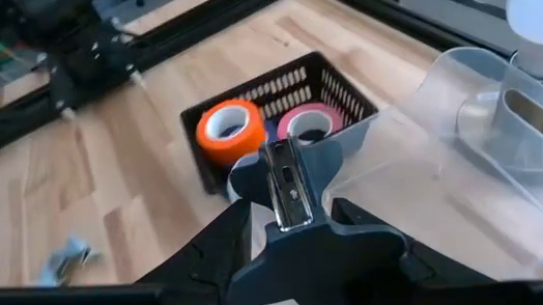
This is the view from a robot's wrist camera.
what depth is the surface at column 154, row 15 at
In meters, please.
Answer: 0.62 meters
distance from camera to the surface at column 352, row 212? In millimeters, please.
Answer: 94 millimeters
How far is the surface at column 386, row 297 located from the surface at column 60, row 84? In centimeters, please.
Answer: 54 centimeters
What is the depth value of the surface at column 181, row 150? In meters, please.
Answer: 0.38 meters
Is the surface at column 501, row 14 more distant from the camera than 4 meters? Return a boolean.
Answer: false
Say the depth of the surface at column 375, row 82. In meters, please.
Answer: 0.38 meters
